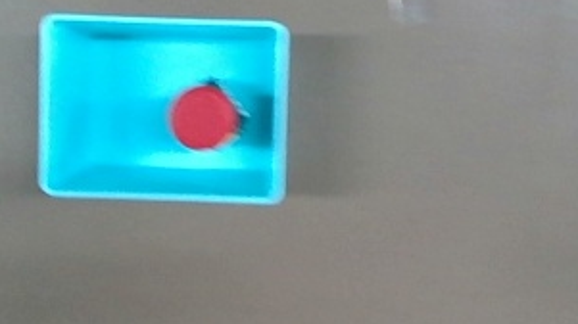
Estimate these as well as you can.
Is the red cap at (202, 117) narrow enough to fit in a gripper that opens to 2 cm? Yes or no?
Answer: No
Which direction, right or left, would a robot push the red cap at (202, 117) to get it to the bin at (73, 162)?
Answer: left
